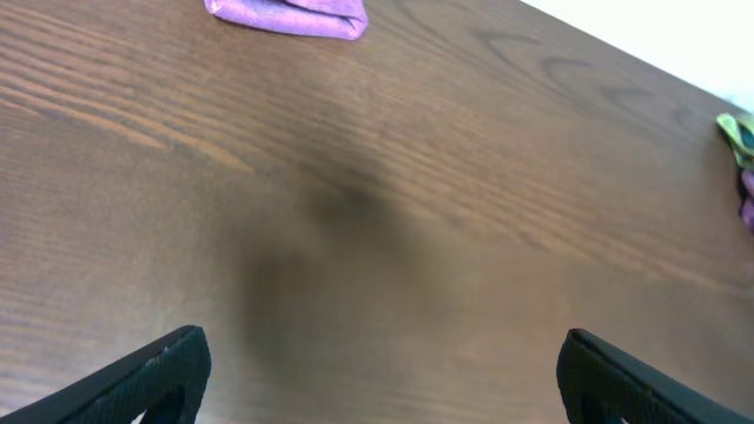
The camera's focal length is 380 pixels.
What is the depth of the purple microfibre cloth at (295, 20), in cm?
33.5
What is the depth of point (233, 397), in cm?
23.1
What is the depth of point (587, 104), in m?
0.475
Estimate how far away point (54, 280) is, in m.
0.218
